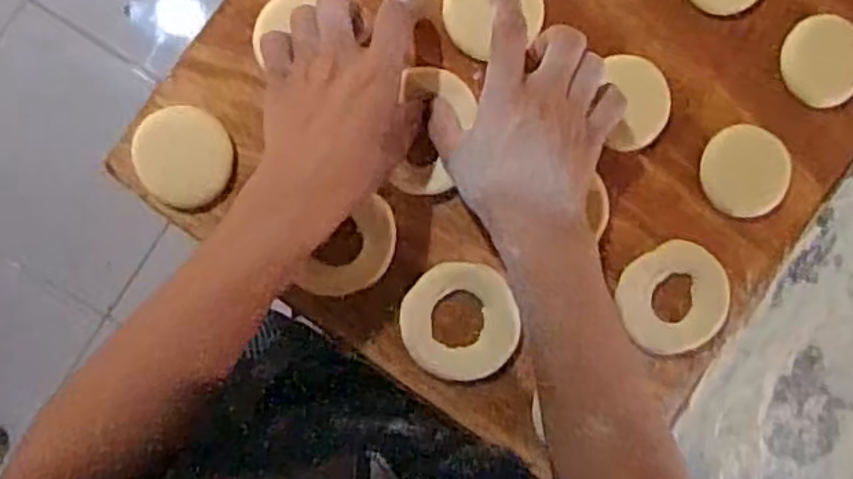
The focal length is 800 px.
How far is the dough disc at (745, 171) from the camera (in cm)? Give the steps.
Endpoints: (745, 124), (745, 218)
Physical size ≈ 6.8 cm
Size in pixels = 218 - 124 = 94 px
Depth = focal length * physical size / size in pixels = 800 * 6.8 / 94 = 57.9 cm
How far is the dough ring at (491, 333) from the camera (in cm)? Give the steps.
Endpoints: (398, 321), (521, 321)
Physical size ≈ 8.6 cm
Size in pixels = 521 - 398 = 123 px
Depth = focal length * physical size / size in pixels = 800 * 8.6 / 123 = 55.9 cm
